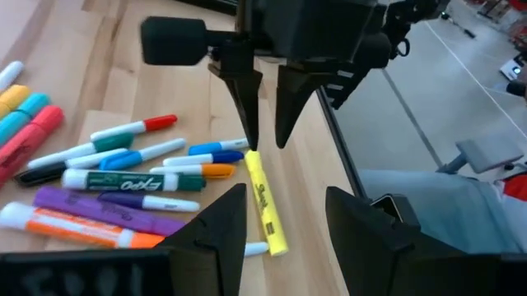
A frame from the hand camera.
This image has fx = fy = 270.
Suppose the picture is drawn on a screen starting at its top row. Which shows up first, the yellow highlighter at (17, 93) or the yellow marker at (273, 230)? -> the yellow highlighter
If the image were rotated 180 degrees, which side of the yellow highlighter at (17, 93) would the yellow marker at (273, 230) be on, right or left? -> left
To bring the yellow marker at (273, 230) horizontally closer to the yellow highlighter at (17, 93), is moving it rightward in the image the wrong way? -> yes
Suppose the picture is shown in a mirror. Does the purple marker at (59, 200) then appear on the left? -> no
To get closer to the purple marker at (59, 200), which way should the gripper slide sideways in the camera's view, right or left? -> left
